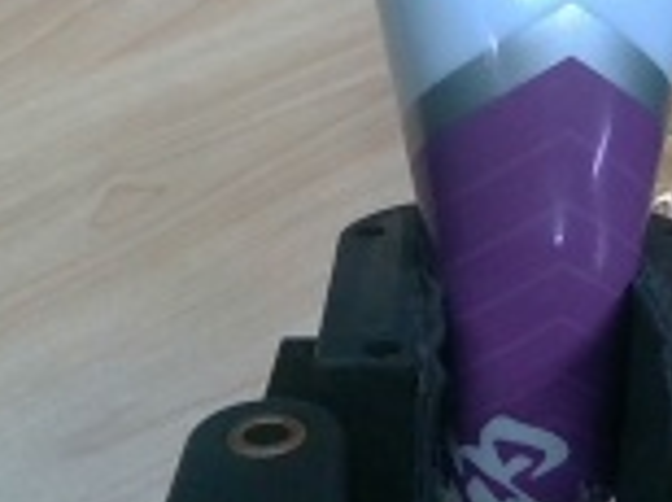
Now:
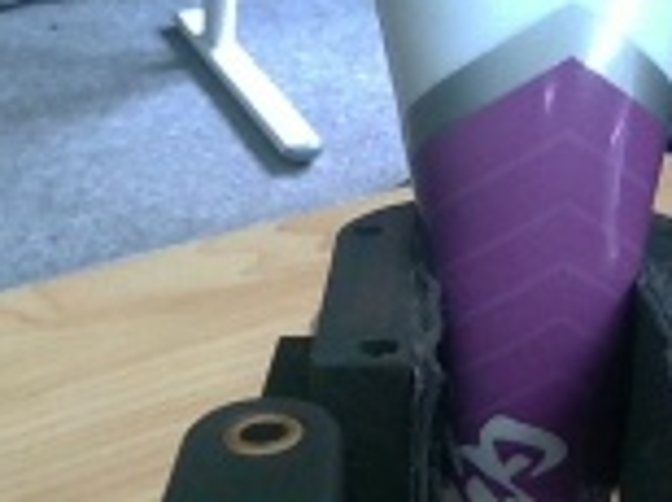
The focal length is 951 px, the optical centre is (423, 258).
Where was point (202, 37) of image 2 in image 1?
out of view
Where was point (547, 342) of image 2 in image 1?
moved
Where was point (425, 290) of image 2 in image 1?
on the gripper
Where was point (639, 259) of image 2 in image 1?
on the gripper
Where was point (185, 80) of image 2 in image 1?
out of view
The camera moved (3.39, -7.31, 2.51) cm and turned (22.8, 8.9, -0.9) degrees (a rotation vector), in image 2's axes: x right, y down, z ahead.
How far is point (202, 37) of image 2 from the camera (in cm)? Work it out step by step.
Same point in image 1: out of view, so can't triangulate
Estimated depth ~ 170.1 cm
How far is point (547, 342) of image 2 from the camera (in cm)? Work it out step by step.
Same point in image 1: it moved, so can't triangulate
Estimated depth ~ 8.7 cm
